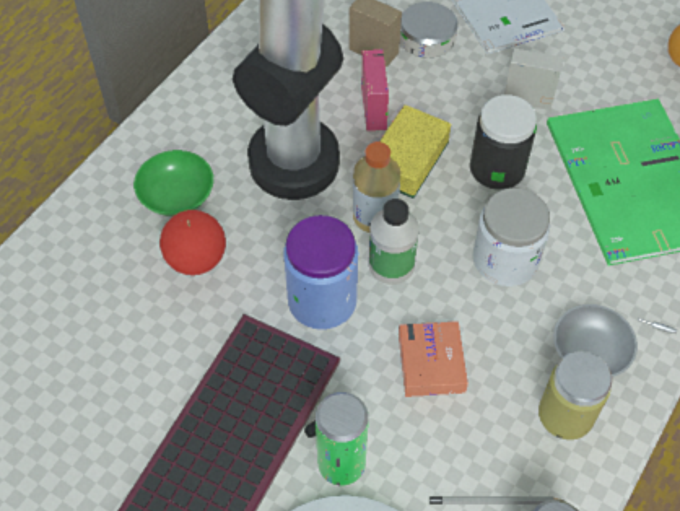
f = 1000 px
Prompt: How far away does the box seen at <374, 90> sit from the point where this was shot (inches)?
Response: 51.3 inches

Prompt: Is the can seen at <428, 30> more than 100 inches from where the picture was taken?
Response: no

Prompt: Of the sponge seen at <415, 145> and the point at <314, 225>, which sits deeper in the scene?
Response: the sponge seen at <415, 145>

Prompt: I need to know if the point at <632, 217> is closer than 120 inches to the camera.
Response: yes

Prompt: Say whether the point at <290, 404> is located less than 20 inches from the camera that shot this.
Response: no

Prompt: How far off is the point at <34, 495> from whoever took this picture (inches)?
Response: 43.0 inches

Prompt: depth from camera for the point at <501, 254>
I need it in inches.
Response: 46.1 inches

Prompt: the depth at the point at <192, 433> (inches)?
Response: 43.9 inches

